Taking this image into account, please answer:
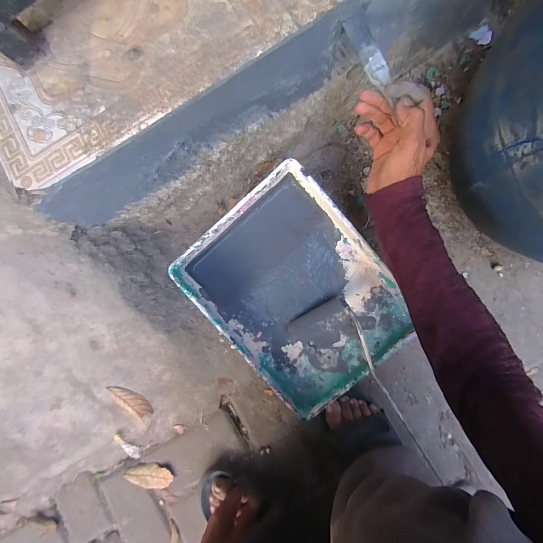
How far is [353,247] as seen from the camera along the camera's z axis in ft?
1.608

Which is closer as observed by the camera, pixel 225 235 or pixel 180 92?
pixel 180 92

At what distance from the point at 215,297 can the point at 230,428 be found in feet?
0.845

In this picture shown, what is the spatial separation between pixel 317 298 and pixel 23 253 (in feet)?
1.555

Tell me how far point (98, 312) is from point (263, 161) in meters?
0.390

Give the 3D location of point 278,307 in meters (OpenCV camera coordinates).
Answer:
(0.012, 0.066, 0.506)

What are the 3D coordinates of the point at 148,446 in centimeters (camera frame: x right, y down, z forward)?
(-24.8, 35.2, 56.3)

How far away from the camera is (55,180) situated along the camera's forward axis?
1.141 feet

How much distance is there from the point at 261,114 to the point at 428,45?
0.313 metres

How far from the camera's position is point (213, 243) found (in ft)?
1.673

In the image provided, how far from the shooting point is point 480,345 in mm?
292

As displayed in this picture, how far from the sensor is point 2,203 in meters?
0.376

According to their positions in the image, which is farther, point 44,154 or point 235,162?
point 235,162

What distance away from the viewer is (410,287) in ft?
1.136

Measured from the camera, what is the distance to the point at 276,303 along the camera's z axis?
19.95 inches

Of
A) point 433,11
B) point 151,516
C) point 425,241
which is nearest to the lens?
point 425,241

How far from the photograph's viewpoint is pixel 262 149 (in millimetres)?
479

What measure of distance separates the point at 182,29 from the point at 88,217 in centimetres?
28.8

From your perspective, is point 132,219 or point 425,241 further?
point 132,219

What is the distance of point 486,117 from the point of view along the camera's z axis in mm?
313

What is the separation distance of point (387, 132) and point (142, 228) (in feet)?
1.406

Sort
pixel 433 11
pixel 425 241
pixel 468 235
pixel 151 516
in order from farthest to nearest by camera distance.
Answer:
1. pixel 151 516
2. pixel 468 235
3. pixel 433 11
4. pixel 425 241

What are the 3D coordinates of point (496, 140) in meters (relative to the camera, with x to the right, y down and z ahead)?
(0.245, -0.143, 0.305)
